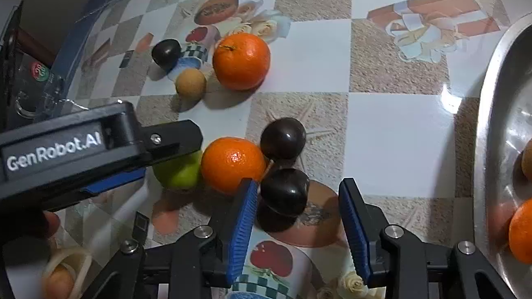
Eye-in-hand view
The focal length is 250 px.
One of the dark plums has a width of 0.03 m.
The camera is separated from the dark plums by 0.13 m.
The scene depth at the steel bowl is 0.10 m.
